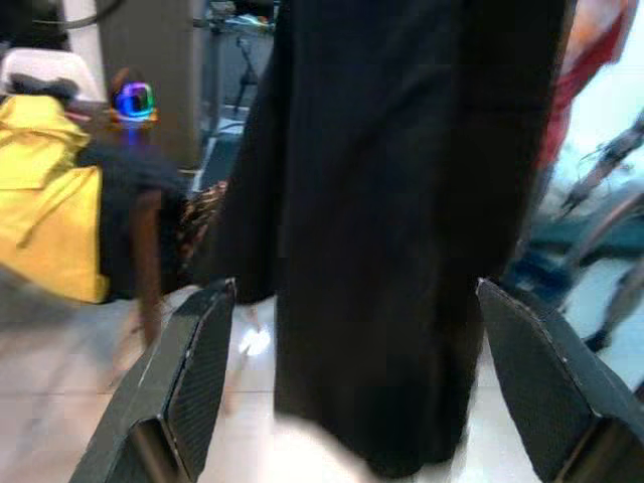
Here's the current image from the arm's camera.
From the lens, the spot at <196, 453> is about 79 mm away.
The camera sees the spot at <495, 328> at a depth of 101 mm.
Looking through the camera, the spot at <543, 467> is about 74 mm away.
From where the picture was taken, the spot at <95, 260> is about 703 mm away.
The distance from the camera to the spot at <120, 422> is 66 mm.
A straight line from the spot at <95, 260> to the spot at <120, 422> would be 733 mm long.
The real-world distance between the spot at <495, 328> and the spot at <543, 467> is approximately 34 mm.
